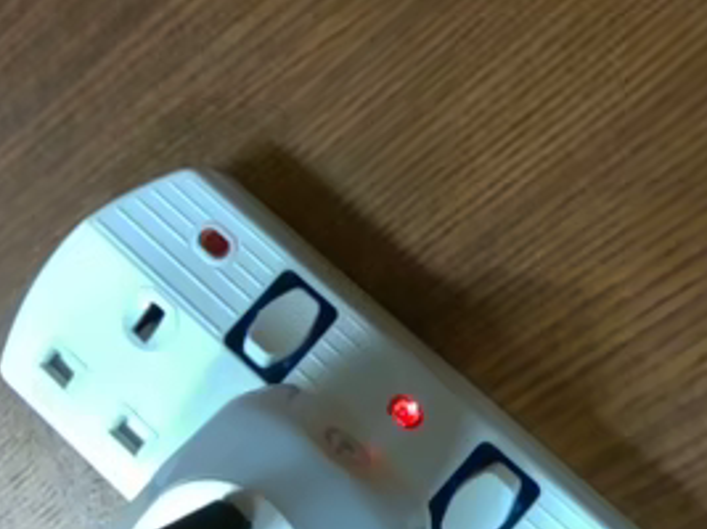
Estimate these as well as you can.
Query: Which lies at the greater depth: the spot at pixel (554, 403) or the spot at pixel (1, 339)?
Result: The spot at pixel (1, 339)
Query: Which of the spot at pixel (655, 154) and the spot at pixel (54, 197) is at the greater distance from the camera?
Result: The spot at pixel (54, 197)
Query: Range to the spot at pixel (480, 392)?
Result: 0.182m
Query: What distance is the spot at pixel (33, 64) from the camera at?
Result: 0.227m
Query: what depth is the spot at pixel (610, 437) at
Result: 0.176m
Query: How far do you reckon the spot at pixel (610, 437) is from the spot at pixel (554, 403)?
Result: 0.014m
